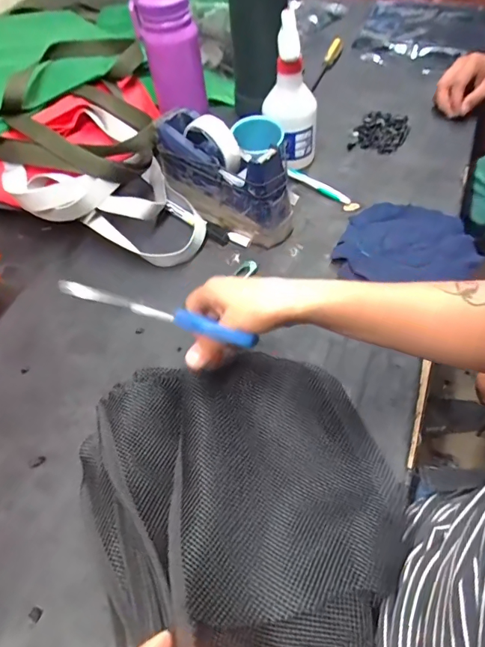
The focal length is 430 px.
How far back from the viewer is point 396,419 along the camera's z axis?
1.393 ft

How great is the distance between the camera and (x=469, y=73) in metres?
0.698

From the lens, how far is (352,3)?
962 millimetres

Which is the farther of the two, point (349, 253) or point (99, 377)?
point (349, 253)

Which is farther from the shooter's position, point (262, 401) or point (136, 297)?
point (136, 297)

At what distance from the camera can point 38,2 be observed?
1.019m

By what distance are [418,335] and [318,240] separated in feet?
0.818

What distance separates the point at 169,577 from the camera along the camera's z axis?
294mm

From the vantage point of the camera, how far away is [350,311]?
354 millimetres

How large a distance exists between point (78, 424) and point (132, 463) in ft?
0.410

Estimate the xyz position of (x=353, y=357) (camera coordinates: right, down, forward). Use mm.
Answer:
(120, 37, 463)

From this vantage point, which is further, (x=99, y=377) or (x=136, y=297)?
(x=136, y=297)

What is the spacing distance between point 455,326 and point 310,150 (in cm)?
41.0

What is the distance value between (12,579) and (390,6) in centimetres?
126.3

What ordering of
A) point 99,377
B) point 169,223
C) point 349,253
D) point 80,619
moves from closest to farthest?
point 80,619 → point 99,377 → point 349,253 → point 169,223

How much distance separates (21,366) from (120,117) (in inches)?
15.42

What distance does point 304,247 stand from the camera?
568 mm

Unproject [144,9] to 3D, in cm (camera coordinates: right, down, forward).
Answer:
(-13.2, -42.6, 58.9)

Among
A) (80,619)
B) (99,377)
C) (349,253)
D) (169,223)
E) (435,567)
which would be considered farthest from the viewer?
(169,223)

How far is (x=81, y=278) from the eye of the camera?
1.876ft

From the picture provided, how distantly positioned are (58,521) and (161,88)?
0.611 meters

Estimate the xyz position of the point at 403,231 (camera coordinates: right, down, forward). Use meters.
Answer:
(0.206, -0.118, 0.552)

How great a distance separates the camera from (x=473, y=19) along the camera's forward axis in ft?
3.213
